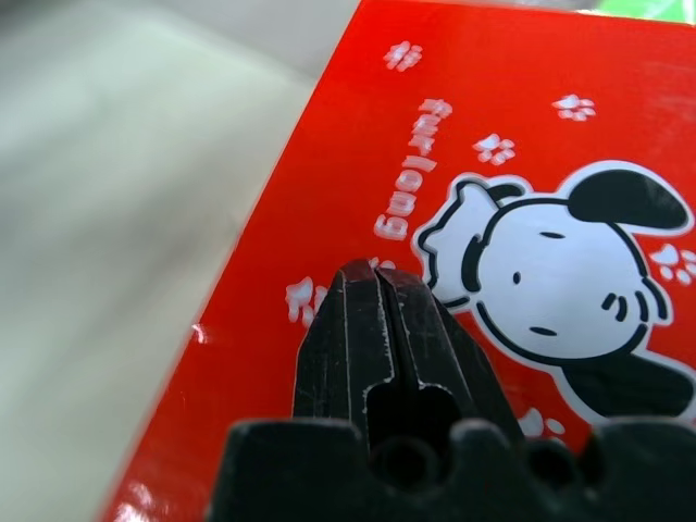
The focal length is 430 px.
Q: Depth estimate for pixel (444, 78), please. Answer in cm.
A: 14 centimeters
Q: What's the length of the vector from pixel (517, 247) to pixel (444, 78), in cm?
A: 6 centimeters
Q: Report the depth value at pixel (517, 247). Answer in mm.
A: 110 millimeters
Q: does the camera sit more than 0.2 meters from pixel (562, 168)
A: No
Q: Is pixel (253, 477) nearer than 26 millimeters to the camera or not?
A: No
